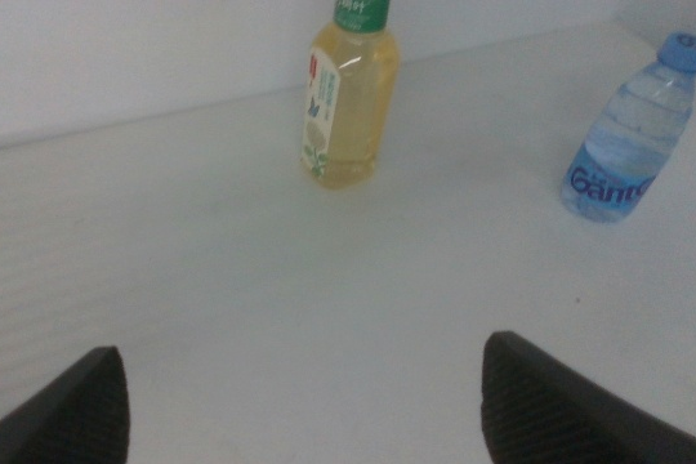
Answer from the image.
Operator: In this wrist-cam shot, is the yellow bottle located at <349, 96> on the left or the right side of the fingers?
Robot: right
Operator: Vertically, in the gripper's view, how far is the yellow bottle located at <349, 96> from the jaws' center line? (Unit: millimetres)
Robot: up by 8 millimeters
